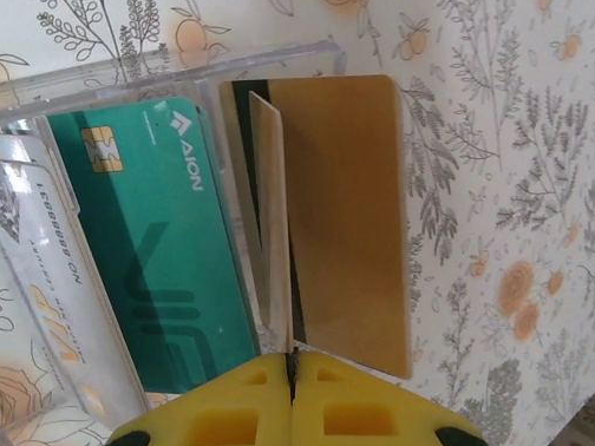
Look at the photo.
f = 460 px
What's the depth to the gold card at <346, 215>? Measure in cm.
12.1 centimeters

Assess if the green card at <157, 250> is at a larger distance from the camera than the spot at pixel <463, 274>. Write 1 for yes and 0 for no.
0

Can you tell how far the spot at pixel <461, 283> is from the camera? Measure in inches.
11.0 inches

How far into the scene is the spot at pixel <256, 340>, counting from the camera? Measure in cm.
12.5 centimeters

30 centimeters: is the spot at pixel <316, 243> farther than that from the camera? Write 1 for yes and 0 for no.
0

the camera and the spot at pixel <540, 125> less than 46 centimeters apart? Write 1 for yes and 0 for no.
1

